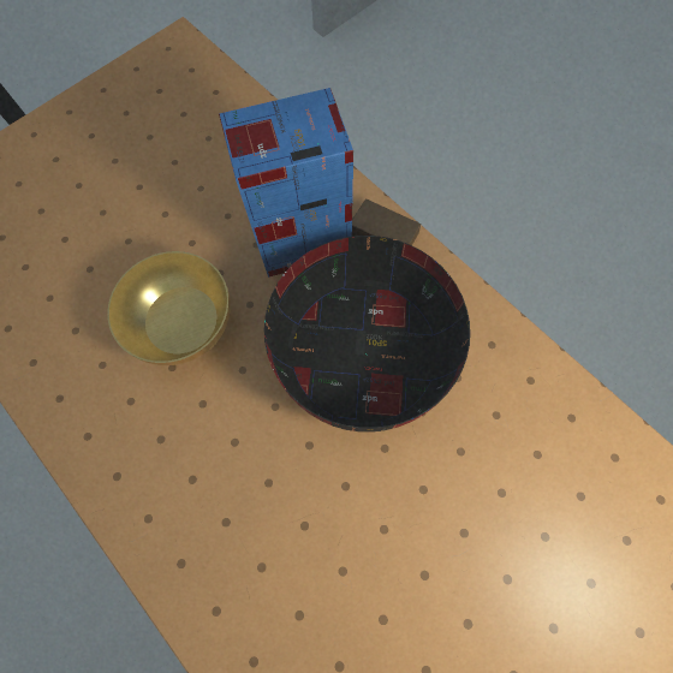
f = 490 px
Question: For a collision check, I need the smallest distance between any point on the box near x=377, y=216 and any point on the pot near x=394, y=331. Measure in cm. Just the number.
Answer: 3.3

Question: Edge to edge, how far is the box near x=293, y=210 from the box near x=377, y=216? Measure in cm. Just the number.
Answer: 0.6

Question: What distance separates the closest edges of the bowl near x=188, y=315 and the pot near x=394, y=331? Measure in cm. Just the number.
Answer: 5.0

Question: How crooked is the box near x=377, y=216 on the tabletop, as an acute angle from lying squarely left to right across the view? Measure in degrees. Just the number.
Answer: 29

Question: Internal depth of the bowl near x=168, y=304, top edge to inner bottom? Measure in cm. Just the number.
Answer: 4.4

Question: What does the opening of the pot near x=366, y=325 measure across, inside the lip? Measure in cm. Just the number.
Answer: 20.1

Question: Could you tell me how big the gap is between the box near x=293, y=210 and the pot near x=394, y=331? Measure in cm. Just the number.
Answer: 2.1

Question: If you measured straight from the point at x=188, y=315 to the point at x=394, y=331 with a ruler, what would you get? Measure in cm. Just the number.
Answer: 24.3

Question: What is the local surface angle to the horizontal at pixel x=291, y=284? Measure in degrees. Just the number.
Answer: 84

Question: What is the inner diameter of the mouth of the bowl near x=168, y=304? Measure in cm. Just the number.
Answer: 12.8

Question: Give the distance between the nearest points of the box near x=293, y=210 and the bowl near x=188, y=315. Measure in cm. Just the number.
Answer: 4.8

